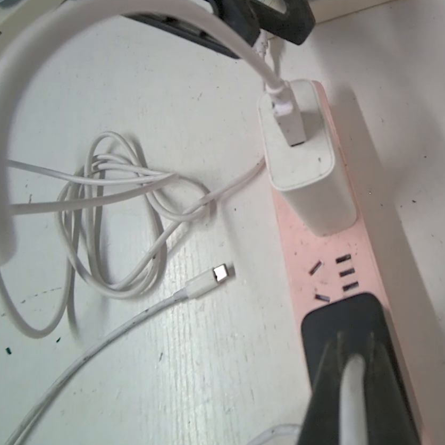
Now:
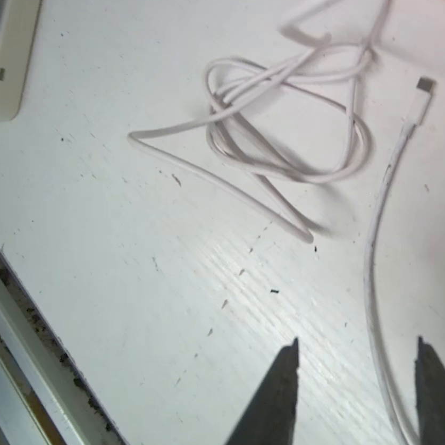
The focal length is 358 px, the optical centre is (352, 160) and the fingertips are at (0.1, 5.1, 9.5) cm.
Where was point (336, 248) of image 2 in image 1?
[71, 350]
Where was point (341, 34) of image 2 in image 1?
[208, 175]
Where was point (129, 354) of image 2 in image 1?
out of view
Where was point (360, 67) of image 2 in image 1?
[193, 216]
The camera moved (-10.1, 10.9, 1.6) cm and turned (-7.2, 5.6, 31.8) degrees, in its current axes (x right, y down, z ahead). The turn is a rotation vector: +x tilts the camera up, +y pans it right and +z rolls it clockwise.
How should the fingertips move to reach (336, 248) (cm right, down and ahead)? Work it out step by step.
Match in image 1: (71, 350)
Lens distortion: small
Without the rotation = (71, 350) rotated by (7.2, -5.6, -31.8) degrees = (171, 431)
Shift in y = 431 − 248 = 183 px
Pixels from centre = 431 − 160 = 271 px
Depth = (focal length × move down − pixels from centre × move ahead) / shift = (358 × 10.9 − 271 × 1.6) / 183 = (3902.2 − 433.6) / 183 = 3468.6 / 183 = 19.0 cm
Right of the camera ≈ -0.9 cm
Down from the camera ≈ 4.3 cm
From the fingertips = (right, down, depth) − fingertips = (-0.9, 4.3, 19.0) − (0.1, 5.1, 9.5) = (-1.0, -0.8, 9.5) cm
Between the fingers? no
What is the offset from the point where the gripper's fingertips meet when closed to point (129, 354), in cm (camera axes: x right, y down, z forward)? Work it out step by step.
Match in image 1: out of view, so can't triangulate
Estimated depth ≈ 20.8 cm
Right of the camera ≈ -13.0 cm
Down from the camera ≈ 10.5 cm
From the fingertips = (right, down, depth) − fingertips = (-13.0, 10.5, 20.8) − (0.1, 5.1, 9.5) = (-13.1, 5.4, 11.3) cm
Between the fingers? no
